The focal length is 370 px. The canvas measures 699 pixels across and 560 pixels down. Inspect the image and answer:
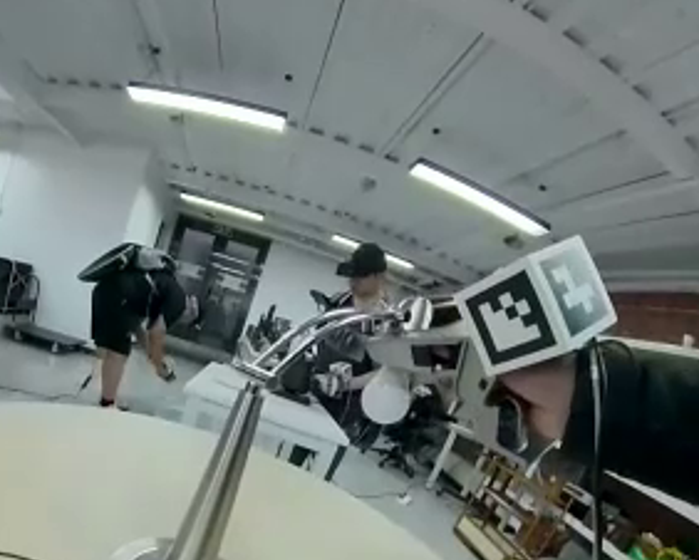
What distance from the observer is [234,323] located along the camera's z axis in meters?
4.814

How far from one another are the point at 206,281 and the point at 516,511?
4.212 m

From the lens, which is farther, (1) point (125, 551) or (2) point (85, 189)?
(2) point (85, 189)

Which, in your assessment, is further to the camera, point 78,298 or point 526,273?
point 78,298

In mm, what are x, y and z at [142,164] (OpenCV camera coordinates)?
(-2446, -1606, 4368)

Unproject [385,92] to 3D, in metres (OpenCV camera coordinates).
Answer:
(0.324, -1.392, 2.974)

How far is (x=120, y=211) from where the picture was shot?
422.5 centimetres

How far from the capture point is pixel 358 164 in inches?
165.38

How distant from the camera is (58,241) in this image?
12.811 feet

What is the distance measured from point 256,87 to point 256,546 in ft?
11.522

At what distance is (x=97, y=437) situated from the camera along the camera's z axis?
0.522 meters

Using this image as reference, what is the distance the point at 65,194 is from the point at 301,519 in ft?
16.763

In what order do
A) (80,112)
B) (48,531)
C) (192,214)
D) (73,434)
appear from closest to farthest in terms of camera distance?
1. (48,531)
2. (73,434)
3. (80,112)
4. (192,214)

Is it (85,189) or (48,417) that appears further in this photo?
(85,189)

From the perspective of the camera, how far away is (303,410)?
1.550m

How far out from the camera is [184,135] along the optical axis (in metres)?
4.203

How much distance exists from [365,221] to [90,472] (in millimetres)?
5346

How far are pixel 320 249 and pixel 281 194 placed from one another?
99.9 centimetres

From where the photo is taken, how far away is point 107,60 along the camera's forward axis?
2861 mm

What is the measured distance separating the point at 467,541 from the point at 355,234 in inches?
160.17

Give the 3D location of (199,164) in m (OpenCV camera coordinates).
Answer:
(-1.937, -1.685, 5.053)

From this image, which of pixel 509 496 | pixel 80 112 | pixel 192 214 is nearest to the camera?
pixel 509 496

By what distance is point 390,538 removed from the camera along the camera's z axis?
2.041 ft
